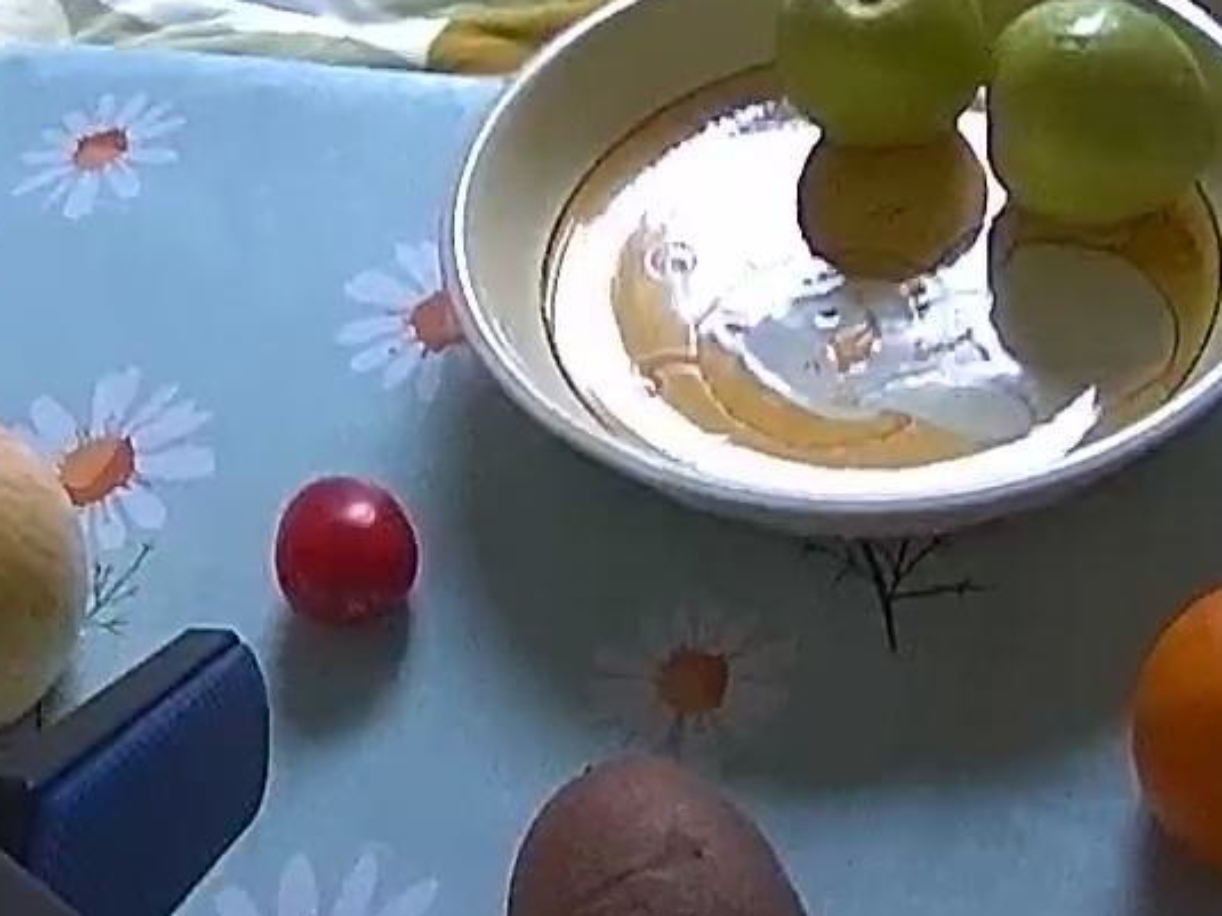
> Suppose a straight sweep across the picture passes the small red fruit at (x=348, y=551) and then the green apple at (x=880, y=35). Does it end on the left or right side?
Right
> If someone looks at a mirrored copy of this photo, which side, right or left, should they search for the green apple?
Left
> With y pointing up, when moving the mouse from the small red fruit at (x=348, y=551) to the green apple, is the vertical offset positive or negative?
Positive
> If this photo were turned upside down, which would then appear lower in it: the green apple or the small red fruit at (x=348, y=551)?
The green apple
